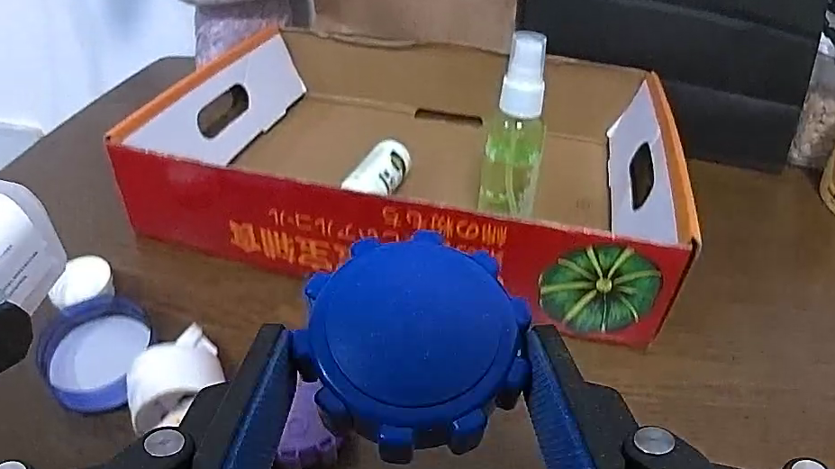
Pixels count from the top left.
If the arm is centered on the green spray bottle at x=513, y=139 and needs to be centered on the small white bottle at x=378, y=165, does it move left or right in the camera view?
left
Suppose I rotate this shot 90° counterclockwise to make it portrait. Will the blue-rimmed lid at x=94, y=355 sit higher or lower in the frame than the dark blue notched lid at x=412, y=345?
lower
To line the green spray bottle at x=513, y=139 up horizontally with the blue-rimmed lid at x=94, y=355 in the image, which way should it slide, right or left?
left
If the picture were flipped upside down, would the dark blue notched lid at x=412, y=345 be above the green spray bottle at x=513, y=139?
yes
